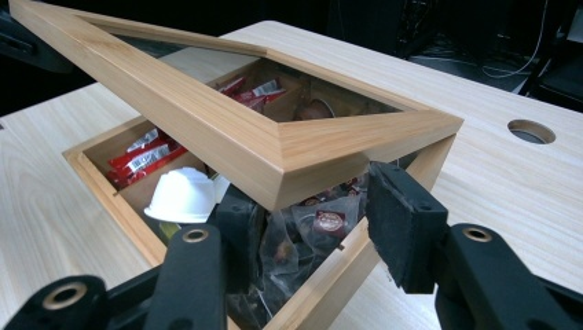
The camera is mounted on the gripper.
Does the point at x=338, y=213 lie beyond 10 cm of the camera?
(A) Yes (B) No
(A)
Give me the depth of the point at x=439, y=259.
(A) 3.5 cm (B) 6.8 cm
(B)
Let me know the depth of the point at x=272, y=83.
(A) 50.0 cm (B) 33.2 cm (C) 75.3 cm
(B)
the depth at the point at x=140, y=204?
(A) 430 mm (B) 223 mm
(B)
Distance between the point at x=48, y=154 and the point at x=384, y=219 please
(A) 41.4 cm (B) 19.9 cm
(A)
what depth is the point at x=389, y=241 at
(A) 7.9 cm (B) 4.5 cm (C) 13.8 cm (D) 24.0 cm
(A)
